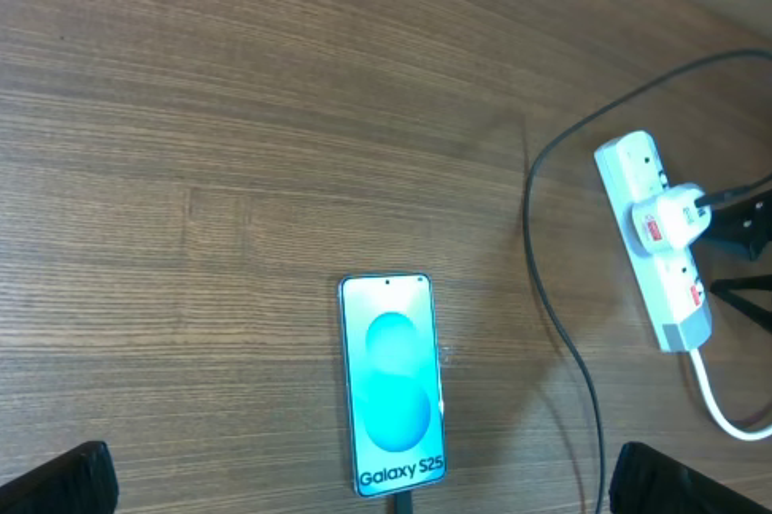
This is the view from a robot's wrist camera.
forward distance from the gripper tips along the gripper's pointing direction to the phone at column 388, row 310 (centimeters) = 24.0
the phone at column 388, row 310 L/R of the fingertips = right
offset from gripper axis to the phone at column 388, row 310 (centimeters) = 1.2 right, then 9.9 down
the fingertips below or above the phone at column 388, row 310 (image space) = below
